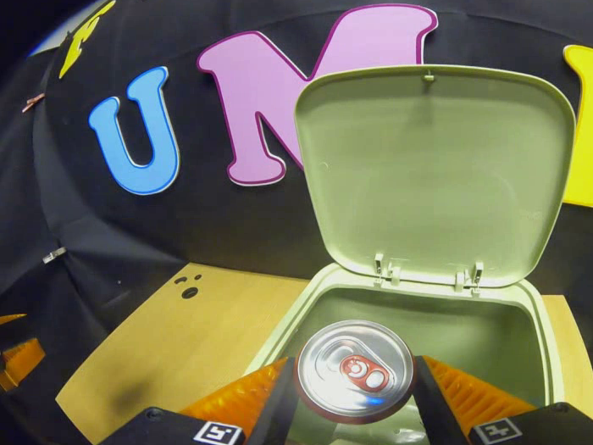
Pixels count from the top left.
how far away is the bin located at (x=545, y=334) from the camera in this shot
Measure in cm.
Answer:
10.9 cm
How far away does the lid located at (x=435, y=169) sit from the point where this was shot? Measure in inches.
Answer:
6.4 in
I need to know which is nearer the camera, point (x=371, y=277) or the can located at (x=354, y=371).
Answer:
The can located at (x=354, y=371)
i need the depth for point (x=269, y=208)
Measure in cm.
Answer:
51.1 cm
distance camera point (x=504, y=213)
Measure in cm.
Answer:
15.0 cm
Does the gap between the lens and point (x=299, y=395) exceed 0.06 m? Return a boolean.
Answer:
True
